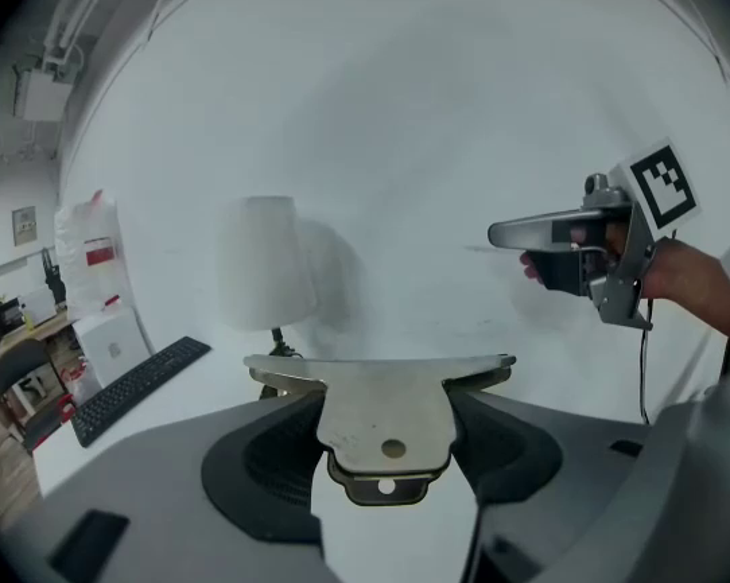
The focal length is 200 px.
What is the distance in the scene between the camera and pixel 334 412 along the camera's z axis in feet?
0.25

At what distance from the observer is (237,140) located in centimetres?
32.9

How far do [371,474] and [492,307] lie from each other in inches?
13.76

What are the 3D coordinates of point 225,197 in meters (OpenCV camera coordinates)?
(-0.303, -0.201, 0.376)

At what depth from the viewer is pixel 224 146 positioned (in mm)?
339

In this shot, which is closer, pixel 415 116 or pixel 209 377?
pixel 415 116

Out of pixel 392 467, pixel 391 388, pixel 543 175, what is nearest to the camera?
pixel 392 467

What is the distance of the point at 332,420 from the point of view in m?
0.07

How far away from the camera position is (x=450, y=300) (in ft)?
1.11

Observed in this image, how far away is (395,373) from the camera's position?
0.300 ft

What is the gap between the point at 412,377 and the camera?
88 millimetres

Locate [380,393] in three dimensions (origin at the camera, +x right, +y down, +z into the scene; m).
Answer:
(0.006, 0.045, 0.083)

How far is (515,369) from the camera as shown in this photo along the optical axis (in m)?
0.35

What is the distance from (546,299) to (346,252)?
1.239 feet

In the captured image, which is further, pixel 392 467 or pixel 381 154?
pixel 381 154

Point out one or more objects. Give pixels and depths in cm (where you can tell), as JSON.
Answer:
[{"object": "black keyboard", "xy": [139, 388]}, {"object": "white-shaded lamp", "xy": [268, 264], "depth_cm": 24.9}, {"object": "flat T-shaped metal clip", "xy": [385, 411], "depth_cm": 7.5}]

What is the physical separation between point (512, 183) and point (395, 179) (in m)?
0.19

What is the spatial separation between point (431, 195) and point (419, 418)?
30.8cm
